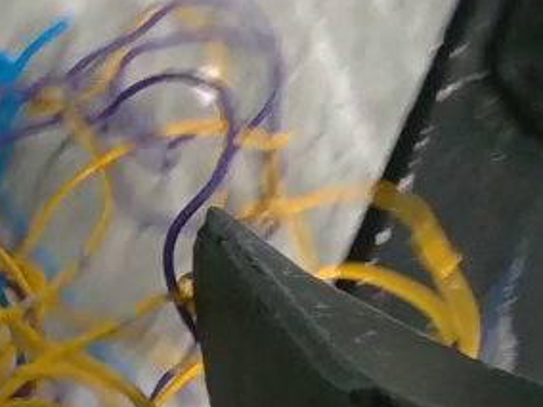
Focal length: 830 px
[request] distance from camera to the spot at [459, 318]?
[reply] 30.3 centimeters
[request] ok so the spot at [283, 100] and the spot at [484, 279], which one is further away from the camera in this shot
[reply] the spot at [484, 279]
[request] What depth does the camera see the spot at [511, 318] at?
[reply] 32.1 centimeters
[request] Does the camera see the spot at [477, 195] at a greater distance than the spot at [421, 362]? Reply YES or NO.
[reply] YES
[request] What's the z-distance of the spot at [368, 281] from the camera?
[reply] 27.6 centimeters
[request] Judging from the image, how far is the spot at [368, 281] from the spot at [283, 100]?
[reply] 6.4 centimeters
